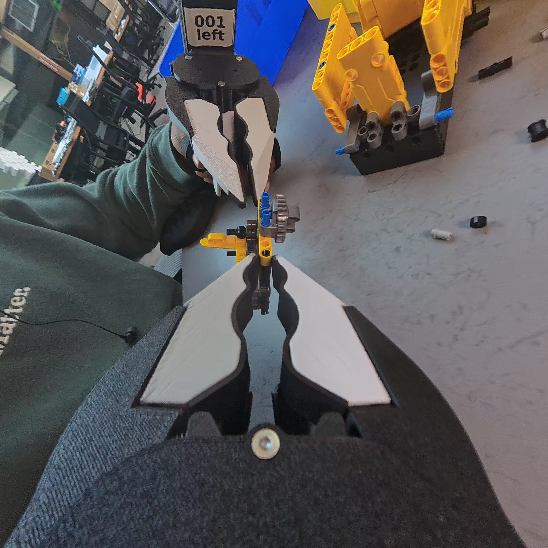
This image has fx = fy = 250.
the spot at pixel (74, 127) depth estimate = 2.411 meters.
the spot at pixel (224, 155) depth estimate = 0.182 meters.
the spot at pixel (165, 114) depth estimate = 3.606 meters.
the spot at pixel (357, 67) depth estimate = 0.149 meters.
